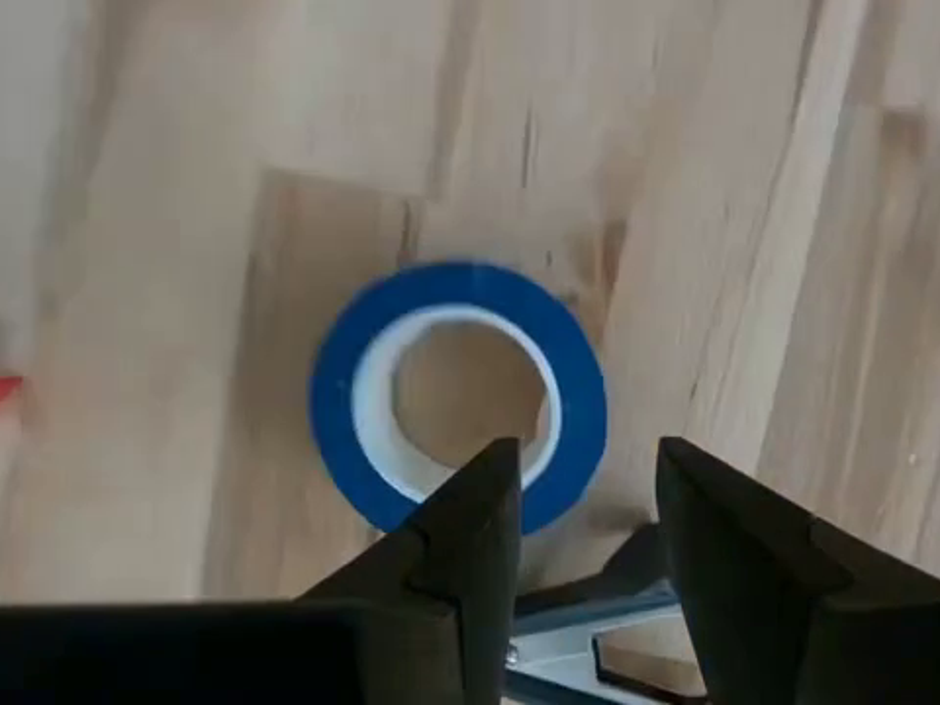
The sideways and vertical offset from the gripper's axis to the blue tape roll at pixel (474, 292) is 2 cm to the left and 2 cm up.
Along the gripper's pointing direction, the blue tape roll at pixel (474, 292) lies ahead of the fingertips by 3 cm.
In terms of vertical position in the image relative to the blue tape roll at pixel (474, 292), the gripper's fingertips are further down.
